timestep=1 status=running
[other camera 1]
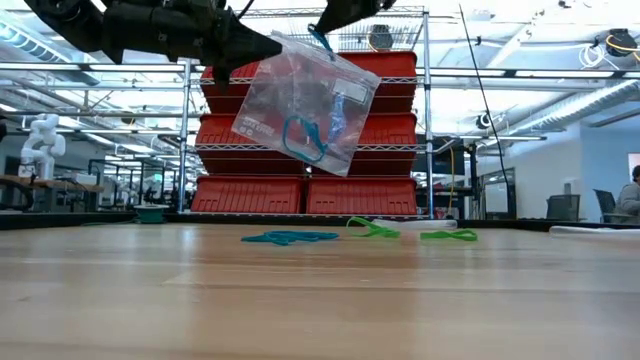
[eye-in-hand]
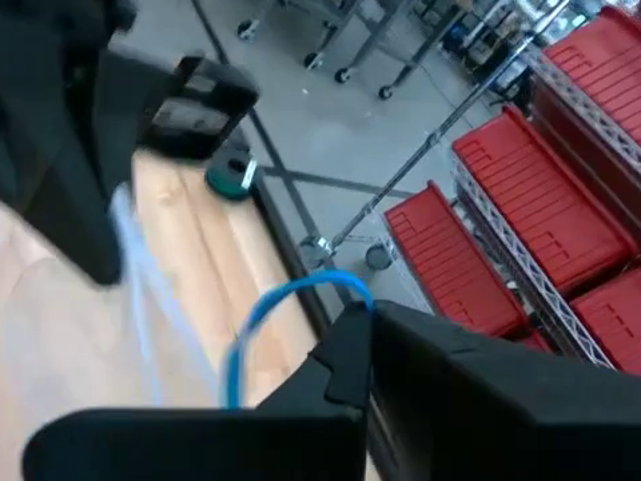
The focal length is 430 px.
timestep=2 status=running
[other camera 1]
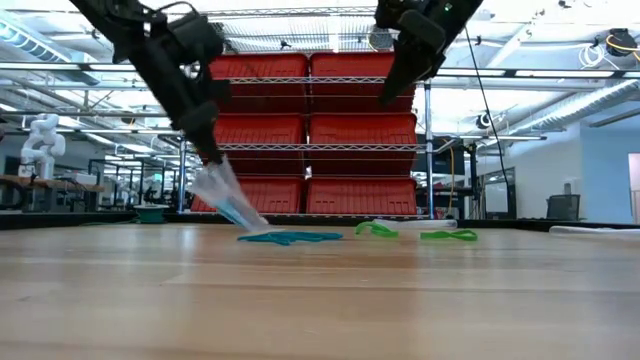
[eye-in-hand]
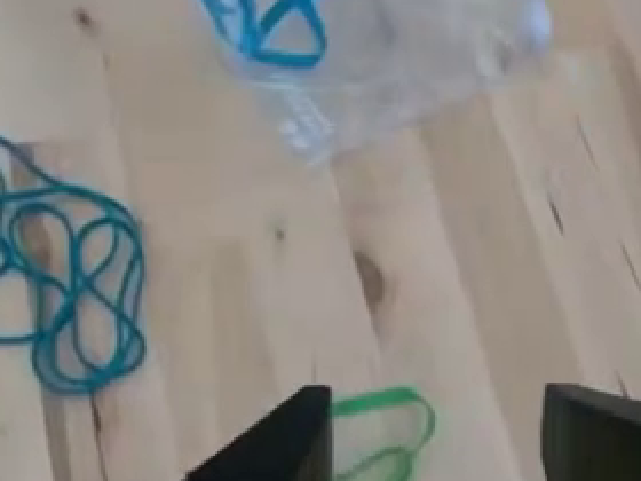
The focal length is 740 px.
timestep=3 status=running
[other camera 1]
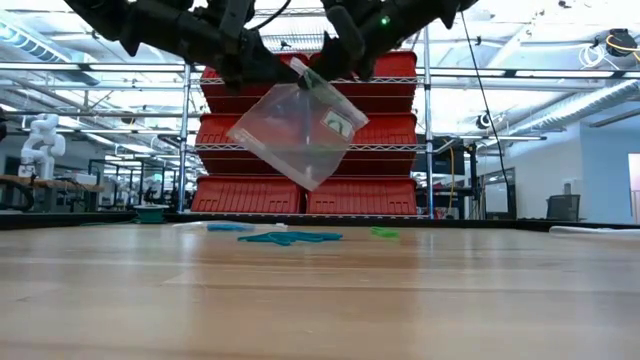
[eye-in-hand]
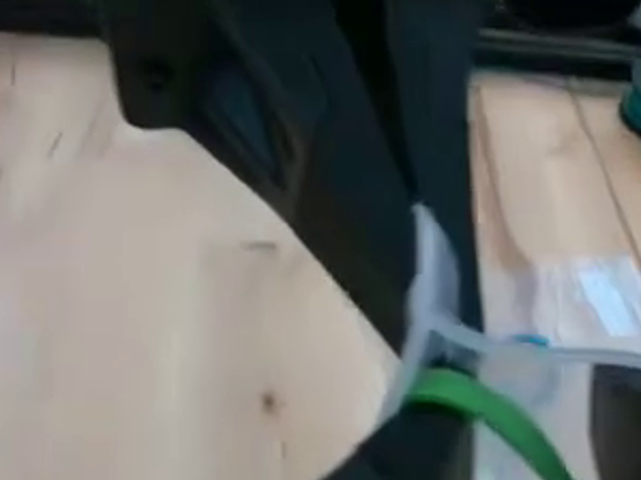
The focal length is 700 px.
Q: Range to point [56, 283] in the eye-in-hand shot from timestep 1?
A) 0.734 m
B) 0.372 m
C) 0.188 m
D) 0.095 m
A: B)
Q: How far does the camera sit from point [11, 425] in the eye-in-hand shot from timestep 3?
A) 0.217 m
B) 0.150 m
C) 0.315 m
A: C)
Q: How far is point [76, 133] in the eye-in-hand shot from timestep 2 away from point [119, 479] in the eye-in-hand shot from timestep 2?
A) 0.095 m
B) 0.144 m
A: B)
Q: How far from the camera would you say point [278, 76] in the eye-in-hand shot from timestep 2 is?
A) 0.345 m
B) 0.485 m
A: A)
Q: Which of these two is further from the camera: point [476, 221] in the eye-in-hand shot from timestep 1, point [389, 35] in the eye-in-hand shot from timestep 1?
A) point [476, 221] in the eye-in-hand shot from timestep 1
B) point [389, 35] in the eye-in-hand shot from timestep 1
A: B)
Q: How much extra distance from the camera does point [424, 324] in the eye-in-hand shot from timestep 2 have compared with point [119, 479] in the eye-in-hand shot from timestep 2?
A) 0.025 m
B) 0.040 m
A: B)
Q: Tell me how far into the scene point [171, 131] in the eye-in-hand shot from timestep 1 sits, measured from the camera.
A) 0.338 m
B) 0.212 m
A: B)
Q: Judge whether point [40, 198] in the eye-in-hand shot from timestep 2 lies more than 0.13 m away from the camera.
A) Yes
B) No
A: A)
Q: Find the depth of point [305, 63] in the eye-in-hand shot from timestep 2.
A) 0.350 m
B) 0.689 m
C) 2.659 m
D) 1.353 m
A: A)
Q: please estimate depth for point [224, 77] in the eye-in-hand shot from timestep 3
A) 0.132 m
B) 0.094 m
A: A)
